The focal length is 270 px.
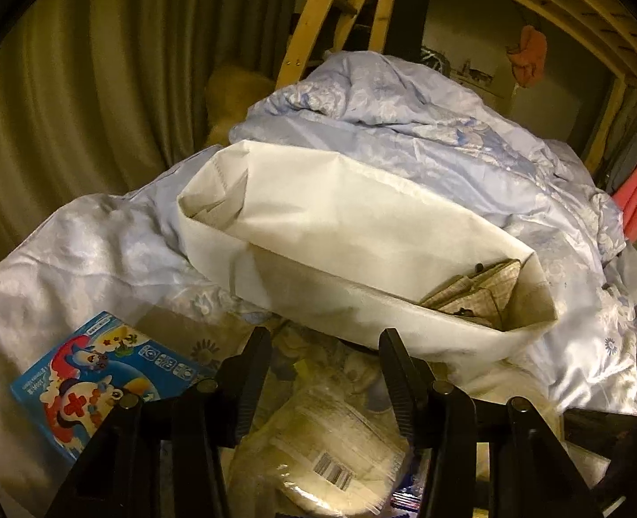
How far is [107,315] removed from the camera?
0.113 meters

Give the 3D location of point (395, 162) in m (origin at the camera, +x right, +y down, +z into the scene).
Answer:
(0.138, -0.174, 0.457)

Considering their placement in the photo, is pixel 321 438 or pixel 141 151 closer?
pixel 321 438

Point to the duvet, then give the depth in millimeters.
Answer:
(454, 118), 460 millimeters

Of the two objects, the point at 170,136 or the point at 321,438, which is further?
the point at 170,136

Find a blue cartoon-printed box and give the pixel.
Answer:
(99, 380)

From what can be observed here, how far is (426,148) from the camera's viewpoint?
0.453m

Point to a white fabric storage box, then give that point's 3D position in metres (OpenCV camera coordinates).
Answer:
(343,247), at (0.026, -0.012, 0.281)

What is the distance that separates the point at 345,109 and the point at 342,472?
1.785 feet

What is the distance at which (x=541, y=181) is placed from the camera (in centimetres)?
39.2

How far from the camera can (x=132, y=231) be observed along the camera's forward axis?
195 millimetres

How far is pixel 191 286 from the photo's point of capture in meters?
0.197

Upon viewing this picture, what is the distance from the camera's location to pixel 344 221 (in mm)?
279

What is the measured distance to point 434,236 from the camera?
0.258m

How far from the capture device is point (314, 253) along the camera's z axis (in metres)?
0.275

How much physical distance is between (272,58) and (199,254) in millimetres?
1995

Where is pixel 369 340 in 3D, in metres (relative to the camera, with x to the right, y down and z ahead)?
(0.034, 0.054, 0.173)

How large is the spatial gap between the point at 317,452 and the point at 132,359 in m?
0.097

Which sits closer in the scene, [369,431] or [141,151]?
[369,431]

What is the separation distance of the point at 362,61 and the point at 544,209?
0.459 m
